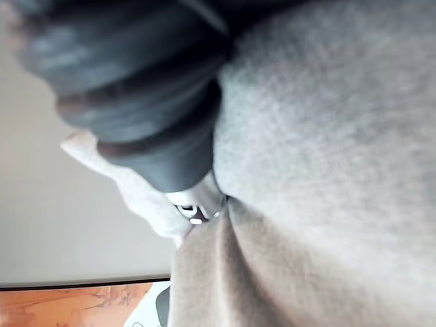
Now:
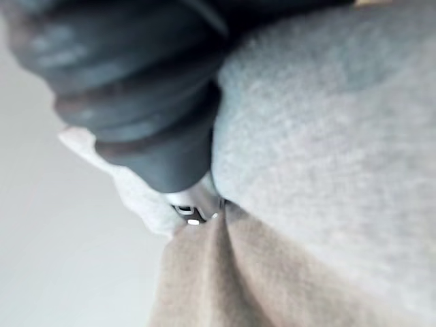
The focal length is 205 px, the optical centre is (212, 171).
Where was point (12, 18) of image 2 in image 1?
on the gripper
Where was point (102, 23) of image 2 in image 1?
on the gripper
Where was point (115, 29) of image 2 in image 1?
on the gripper
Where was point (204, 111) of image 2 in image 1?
on the gripper
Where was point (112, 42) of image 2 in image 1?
on the gripper
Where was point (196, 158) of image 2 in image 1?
on the gripper
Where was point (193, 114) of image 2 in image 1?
on the gripper
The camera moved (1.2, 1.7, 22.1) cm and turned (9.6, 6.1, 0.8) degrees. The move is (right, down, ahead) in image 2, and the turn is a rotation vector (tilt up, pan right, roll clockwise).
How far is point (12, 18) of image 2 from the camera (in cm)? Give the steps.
Match in image 1: it moves with the camera, so can't triangulate
Depth by eye ~ 4.5 cm
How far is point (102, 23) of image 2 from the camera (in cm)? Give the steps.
Match in image 1: it moves with the camera, so can't triangulate
Depth by eye ~ 4.4 cm
